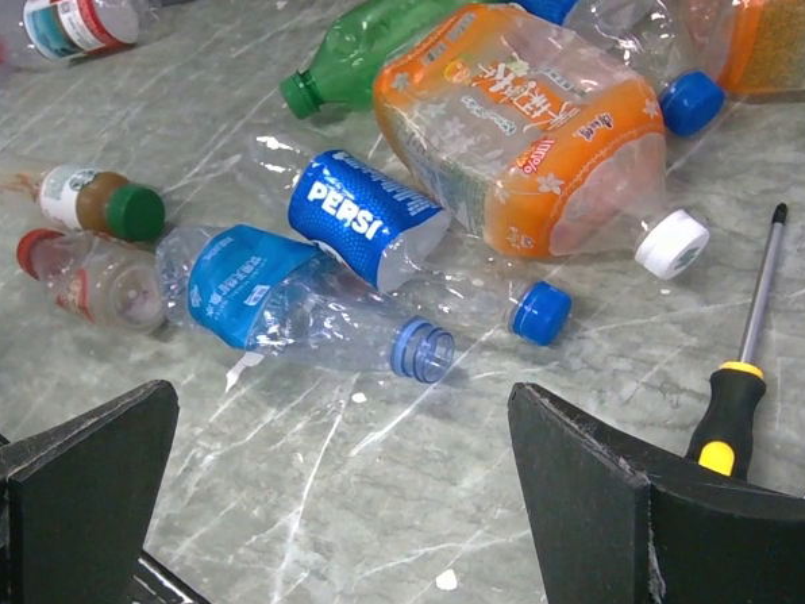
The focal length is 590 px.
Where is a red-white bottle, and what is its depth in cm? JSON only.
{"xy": [93, 270], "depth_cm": 36.8}
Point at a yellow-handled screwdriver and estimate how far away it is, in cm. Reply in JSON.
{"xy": [721, 438], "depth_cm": 24.3}
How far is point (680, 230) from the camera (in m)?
0.26
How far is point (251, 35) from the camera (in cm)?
52.8
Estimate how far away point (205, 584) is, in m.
0.32
